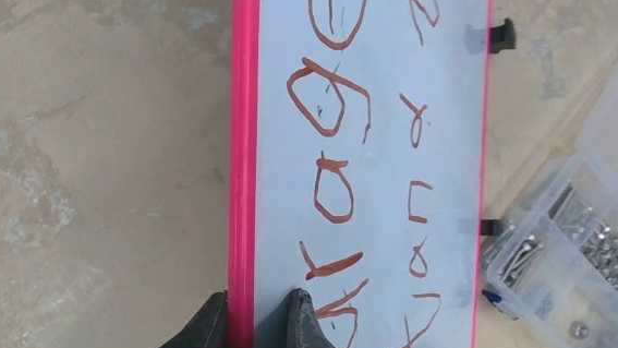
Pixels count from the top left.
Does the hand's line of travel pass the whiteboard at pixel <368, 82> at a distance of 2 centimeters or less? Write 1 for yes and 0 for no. 0
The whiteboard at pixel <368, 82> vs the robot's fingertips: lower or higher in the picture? higher
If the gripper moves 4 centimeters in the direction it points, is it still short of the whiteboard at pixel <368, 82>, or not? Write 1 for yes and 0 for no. 1
